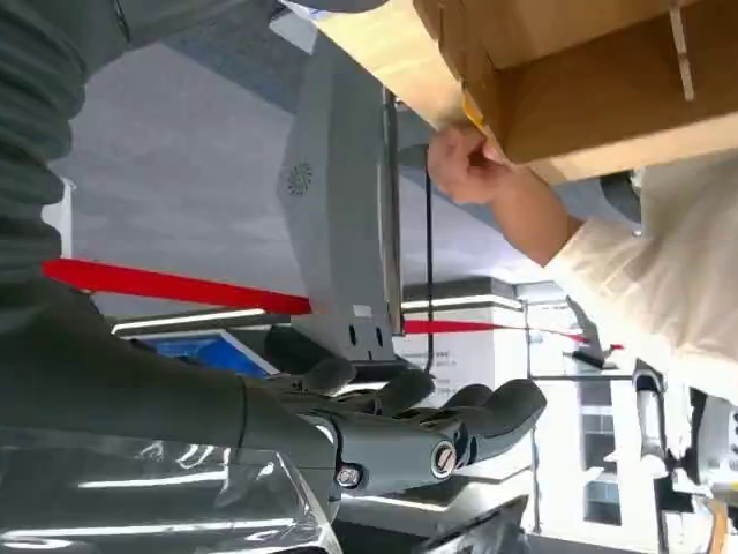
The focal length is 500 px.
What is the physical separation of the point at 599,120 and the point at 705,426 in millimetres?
1694

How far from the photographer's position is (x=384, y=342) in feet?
4.129

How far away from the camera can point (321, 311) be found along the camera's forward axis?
1.199 meters

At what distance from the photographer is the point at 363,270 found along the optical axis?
1.274m

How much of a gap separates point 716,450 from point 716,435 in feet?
0.149

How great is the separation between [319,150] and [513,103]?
104.1 centimetres

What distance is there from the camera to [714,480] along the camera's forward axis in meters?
1.478

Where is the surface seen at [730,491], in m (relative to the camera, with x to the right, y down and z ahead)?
(1.107, 0.655, 1.455)

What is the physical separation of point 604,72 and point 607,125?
0.096 feet

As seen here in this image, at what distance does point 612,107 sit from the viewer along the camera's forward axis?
24.2 centimetres

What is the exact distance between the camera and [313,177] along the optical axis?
127.6 centimetres

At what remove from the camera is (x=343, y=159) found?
1.307 meters

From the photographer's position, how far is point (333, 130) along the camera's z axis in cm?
129.7

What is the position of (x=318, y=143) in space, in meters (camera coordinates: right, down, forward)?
(-0.125, -0.339, 1.280)

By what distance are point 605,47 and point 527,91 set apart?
44 millimetres

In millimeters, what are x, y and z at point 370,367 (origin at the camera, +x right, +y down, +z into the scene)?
(6, 216, 1191)

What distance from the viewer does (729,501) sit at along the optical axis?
146.3 centimetres
